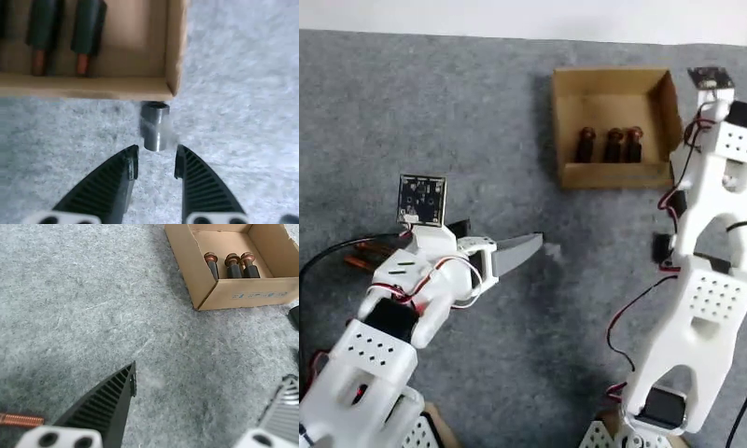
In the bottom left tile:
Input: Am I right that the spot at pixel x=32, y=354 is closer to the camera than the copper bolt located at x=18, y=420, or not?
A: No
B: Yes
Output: A
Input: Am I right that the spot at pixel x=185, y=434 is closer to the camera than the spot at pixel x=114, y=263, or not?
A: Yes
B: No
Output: A
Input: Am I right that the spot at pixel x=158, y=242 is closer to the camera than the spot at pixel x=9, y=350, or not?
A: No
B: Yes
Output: A
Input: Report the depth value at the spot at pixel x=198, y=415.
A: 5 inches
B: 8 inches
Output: B
